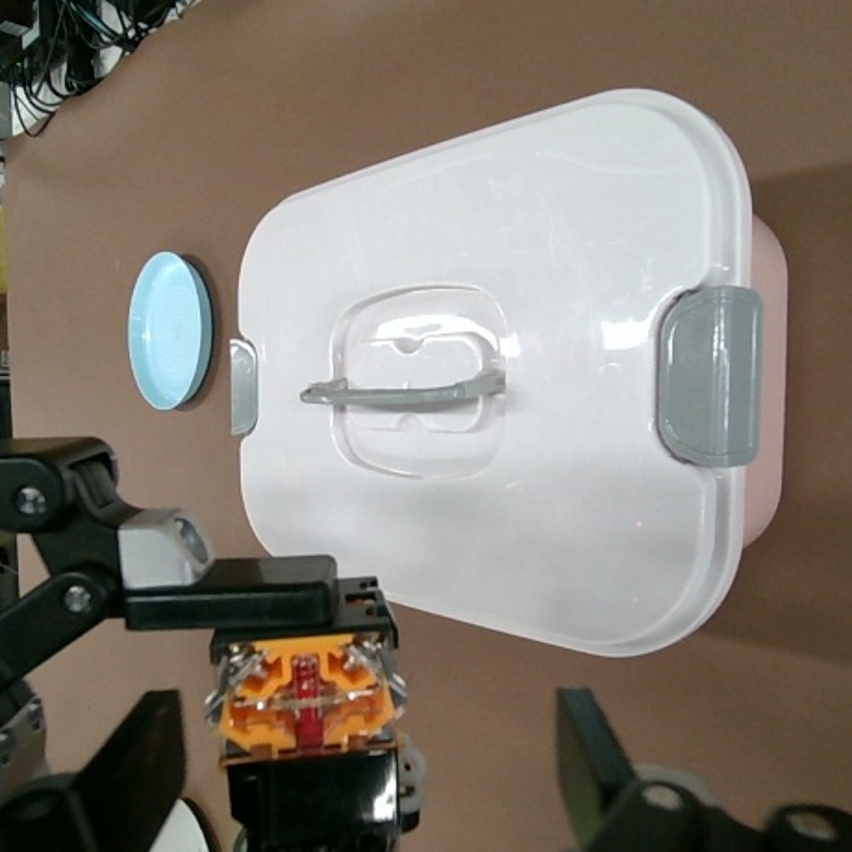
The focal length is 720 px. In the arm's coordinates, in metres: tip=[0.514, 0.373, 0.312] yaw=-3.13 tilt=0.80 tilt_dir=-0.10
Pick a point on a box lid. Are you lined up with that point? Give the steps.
Box lid: pixel (560, 280)
Spot straight below the gripper: (368, 708)
Error right in the image ≈ -0.052 m, after correcting for the viewing angle (in raw pixels, the point is right of the landing spot)
Error up in the image ≈ 0.126 m
Image right, in the arm's axes = (cos(yaw), sin(yaw)) = (cos(-3.13), sin(-3.13)) = (-1.000, -0.012)
Image up, in the arm's axes = (-sin(yaw), cos(yaw)) = (0.012, -1.000)
Move = error right · image right + error up · image up = -0.052 · (-1.000, -0.012) + 0.126 · (0.012, -1.000) = (0.054, -0.125) m
New position = tip + move = (0.514, 0.373) + (0.054, -0.125) = (0.568, 0.248) m
Distance to move = √(0.054² + (-0.125)²) = 0.136 m
Lined up (within 0.02 m)? 0.136 ≥ 0.02, so no
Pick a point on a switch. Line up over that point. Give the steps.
Switch: pixel (302, 697)
Spot straight below the gripper: (368, 708)
Error right in the image ≈ -0.011 m
Error up in the image ≈ 0.003 m
Image right, in the arm's axes = (cos(yaw), sin(yaw)) = (cos(-3.13), sin(-3.13)) = (-1.000, -0.012)
Image up, in the arm's axes = (-sin(yaw), cos(yaw)) = (0.012, -1.000)
Move = error right · image right + error up · image up = -0.011 · (-1.000, -0.012) + 0.003 · (0.012, -1.000) = (0.011, -0.003) m
New position = tip + move = (0.514, 0.373) + (0.011, -0.003) = (0.525, 0.370) m
Distance to move = √(0.011² + (-0.003)²) = 0.011 m
Already lined up (within 0.02 m)? 0.011 < 0.02, so yes
